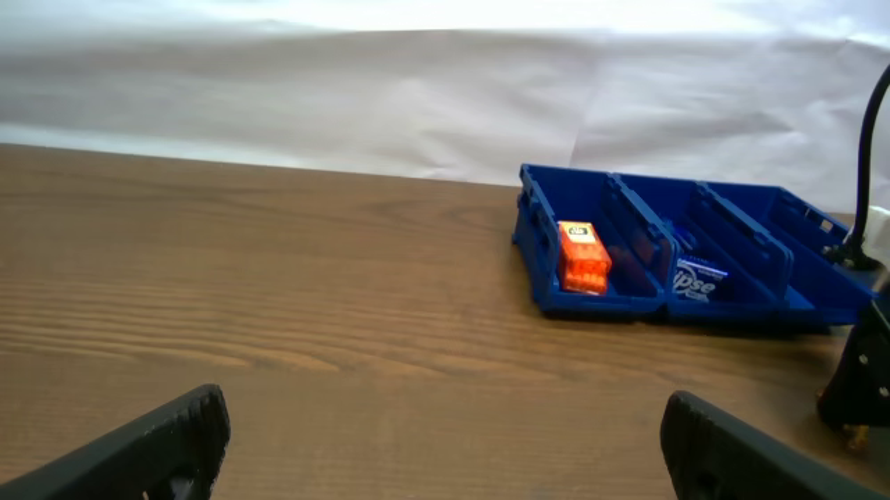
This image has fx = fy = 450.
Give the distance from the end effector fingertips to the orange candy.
33.4 cm, roughly.
